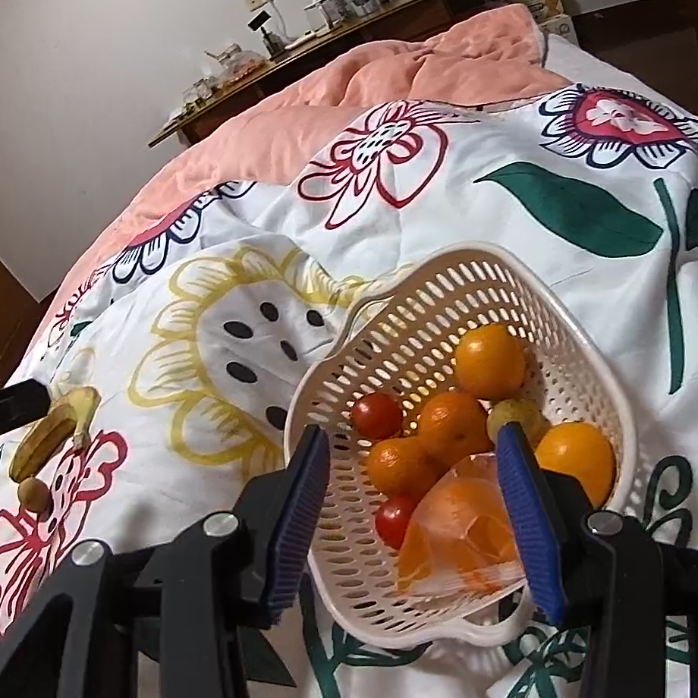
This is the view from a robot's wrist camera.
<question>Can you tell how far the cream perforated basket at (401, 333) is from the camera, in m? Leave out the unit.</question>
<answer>0.261</answer>
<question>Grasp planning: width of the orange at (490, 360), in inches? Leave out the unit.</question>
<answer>1.5</answer>
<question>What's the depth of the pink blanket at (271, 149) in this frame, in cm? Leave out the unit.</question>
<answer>70.3</answer>
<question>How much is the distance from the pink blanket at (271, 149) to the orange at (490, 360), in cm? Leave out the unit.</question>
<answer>61.3</answer>
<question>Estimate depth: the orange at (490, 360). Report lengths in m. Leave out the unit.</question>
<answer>0.240</answer>
